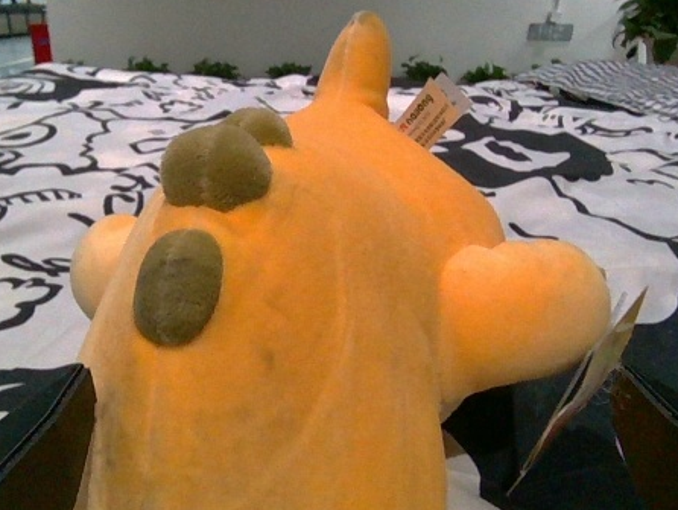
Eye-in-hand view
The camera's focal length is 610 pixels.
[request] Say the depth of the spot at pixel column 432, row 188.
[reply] Around 206 millimeters
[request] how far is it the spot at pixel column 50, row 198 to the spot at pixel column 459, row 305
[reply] Around 444 millimeters
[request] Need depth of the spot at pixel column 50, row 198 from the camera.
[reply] Around 510 millimeters
